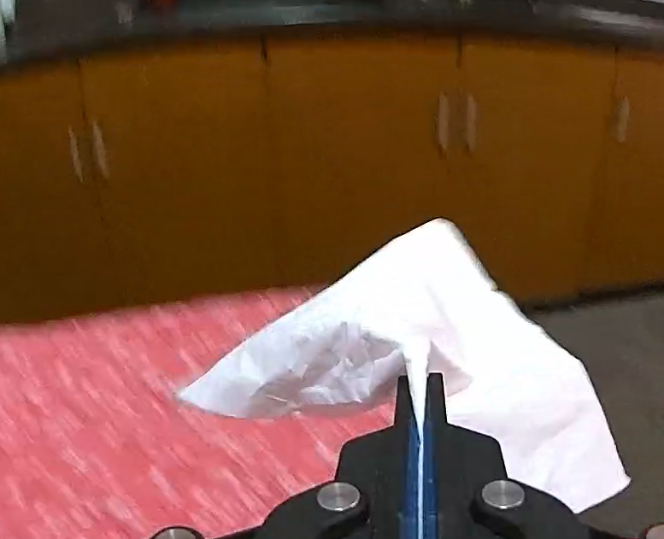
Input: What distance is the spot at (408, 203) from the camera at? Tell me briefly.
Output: Looks like 111.7 cm.
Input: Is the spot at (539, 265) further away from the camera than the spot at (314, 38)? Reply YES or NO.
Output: YES
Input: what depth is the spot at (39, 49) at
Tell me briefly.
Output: 86.8 cm.
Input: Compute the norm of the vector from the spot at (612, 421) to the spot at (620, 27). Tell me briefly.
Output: Somewhere around 87.6 cm.
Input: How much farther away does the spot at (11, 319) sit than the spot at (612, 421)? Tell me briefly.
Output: It's 16.7 cm deeper.
